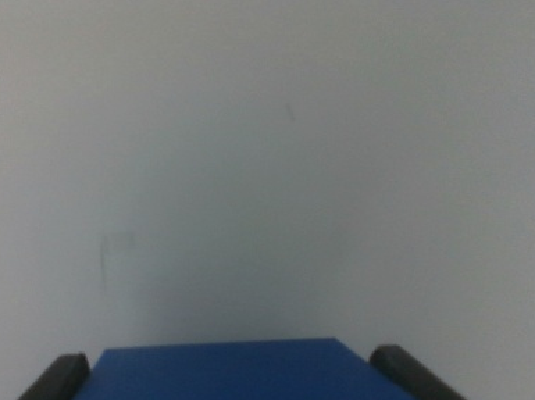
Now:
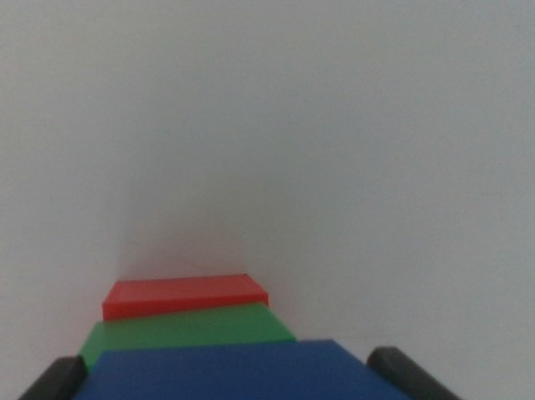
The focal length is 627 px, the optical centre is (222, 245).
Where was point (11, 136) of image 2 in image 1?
out of view
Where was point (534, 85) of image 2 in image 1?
out of view
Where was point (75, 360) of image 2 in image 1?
on the gripper
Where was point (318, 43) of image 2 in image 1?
out of view
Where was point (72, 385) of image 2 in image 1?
on the gripper
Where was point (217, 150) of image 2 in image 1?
out of view
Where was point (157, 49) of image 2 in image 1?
out of view
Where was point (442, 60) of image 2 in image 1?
out of view
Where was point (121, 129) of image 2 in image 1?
out of view
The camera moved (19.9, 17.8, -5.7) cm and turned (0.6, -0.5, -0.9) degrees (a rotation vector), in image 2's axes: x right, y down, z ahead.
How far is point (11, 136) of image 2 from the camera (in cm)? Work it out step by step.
In image 1: out of view, so can't triangulate
Estimated depth: about 22.8 cm
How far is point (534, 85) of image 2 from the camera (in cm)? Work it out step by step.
In image 1: out of view, so can't triangulate
Estimated depth: about 23.9 cm
